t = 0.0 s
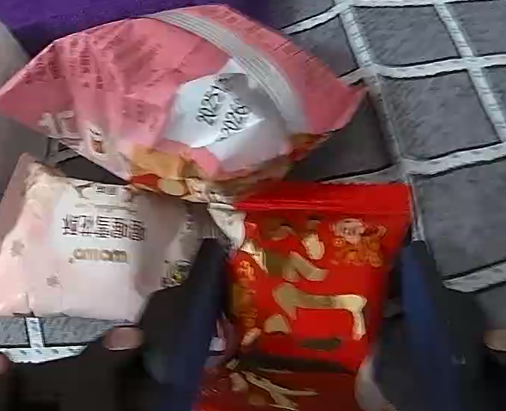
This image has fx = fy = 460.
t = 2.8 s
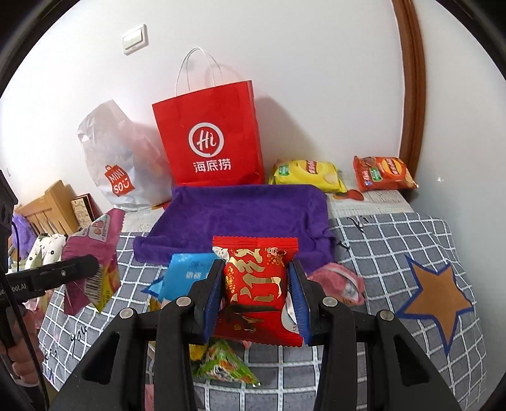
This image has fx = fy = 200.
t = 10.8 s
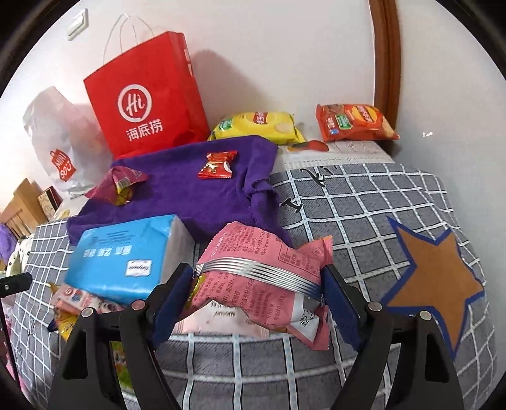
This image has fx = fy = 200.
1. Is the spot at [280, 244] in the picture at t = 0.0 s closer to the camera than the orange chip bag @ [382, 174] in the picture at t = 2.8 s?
yes
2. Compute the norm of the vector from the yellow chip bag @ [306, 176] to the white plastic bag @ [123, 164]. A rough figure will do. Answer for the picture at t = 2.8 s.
462 mm
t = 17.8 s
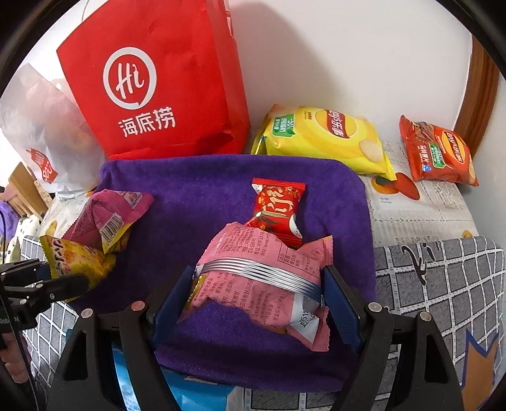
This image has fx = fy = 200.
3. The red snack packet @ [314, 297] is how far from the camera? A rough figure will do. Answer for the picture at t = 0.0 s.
107 mm
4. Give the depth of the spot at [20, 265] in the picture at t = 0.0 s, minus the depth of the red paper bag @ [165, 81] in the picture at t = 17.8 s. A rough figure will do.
-31 mm
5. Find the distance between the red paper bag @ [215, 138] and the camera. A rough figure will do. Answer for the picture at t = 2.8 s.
401 mm
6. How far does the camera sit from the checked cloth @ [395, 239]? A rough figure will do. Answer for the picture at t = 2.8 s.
304 mm
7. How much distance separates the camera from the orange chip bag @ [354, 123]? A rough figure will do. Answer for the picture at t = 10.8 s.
350 mm
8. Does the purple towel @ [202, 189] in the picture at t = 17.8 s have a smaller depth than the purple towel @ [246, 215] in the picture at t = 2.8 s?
yes
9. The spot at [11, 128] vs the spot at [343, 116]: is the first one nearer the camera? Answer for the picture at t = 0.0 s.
no
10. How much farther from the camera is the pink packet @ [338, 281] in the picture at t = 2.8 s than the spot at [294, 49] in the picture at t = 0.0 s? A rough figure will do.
101 mm
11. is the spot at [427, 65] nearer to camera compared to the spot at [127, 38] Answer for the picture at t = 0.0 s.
no
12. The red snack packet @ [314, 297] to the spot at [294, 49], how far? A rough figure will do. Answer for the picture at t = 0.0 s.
62 mm
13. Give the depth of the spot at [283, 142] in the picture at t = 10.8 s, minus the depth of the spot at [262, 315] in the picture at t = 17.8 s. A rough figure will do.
278 mm
